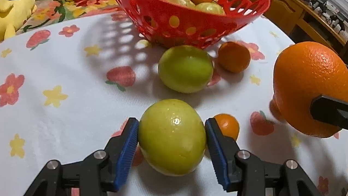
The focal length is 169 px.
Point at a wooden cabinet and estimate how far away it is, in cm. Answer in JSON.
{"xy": [297, 6], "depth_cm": 97.7}
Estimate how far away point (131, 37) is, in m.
0.237
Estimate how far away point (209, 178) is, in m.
0.129
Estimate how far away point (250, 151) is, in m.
0.150
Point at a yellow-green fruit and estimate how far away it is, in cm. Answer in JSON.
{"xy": [172, 136], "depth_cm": 9.8}
